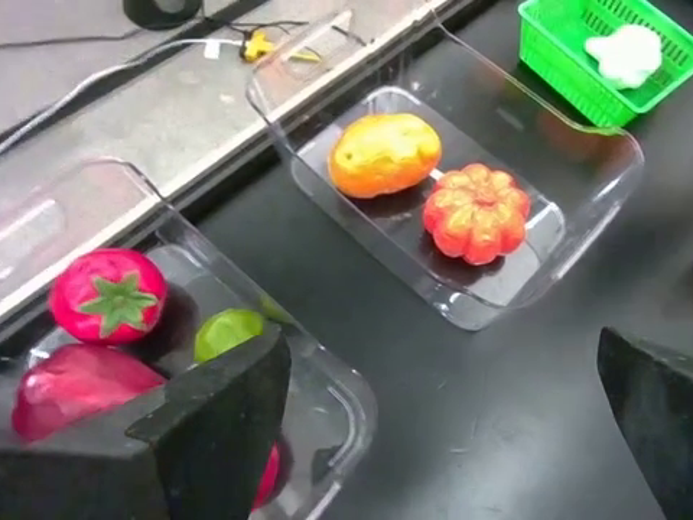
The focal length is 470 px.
Cropping in from just one edge, from which edge, top or bottom, would the red fruit at pixel (x=91, y=377) survive longer than the red toy tomato at pixel (x=107, y=295)? Return JSON.
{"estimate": "top"}
If paint floods the photo upward from the bottom, does the red toy tomato at pixel (x=107, y=295) stay clear of it longer than the red fruit at pixel (x=91, y=377)? Return JSON.
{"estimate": "yes"}
Suppose a robot must pull the red fruit at pixel (x=91, y=377), not push it, so it lines up with the image centre. Which side of the red fruit at pixel (x=91, y=377) should the gripper hold, right or left? Return JSON.
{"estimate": "right"}
Suppose the red toy tomato at pixel (x=107, y=295) gets bumped rightward in the photo. Does that move it toward the centre? Return JSON.
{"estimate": "yes"}
